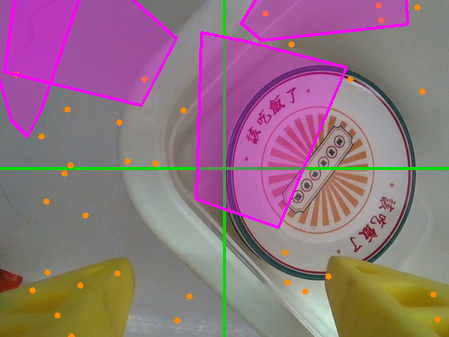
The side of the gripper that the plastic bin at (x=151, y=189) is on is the left.
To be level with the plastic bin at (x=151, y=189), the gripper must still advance 0.5 cm.
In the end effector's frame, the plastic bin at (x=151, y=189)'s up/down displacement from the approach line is 2.8 cm up.
